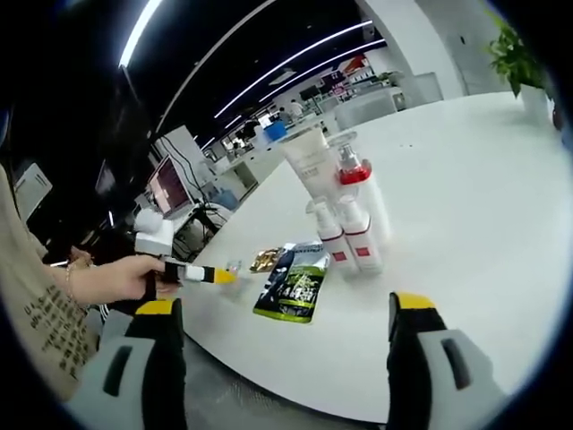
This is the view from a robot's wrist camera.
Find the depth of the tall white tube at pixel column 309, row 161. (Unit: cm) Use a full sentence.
The tall white tube at pixel column 309, row 161 is at a depth of 22.0 cm.
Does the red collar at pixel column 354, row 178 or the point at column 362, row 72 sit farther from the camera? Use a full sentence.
Ranking the red collar at pixel column 354, row 178 and the point at column 362, row 72 by depth, the farther comes out as the point at column 362, row 72.
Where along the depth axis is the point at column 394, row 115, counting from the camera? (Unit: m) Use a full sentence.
The point at column 394, row 115 has a depth from the camera of 0.768 m.
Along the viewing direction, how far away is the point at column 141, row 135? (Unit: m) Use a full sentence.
The distance between the lens and the point at column 141, row 135 is 0.445 m.
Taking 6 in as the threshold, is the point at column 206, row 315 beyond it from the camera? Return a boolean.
True
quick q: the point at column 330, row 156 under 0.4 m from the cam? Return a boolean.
True
